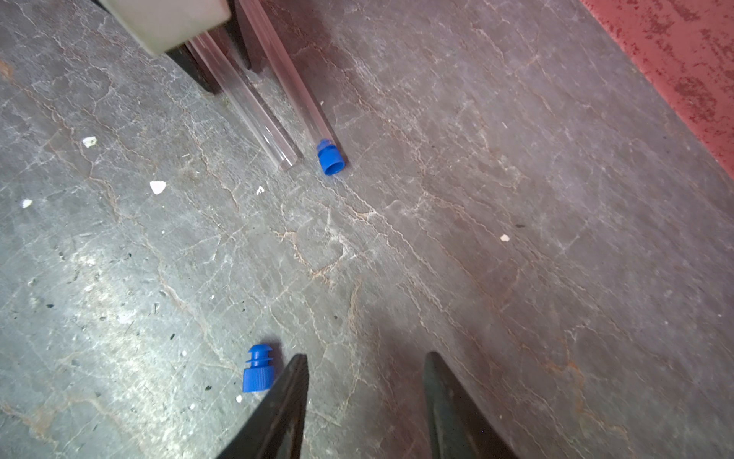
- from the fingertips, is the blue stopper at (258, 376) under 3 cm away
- no
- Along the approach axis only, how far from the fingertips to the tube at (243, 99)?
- around 14.1 cm
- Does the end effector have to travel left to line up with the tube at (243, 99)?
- yes
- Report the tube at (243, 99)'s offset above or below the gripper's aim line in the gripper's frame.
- up: 8.2 cm
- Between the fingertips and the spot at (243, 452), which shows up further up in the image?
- the fingertips
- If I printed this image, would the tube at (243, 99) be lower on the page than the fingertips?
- no
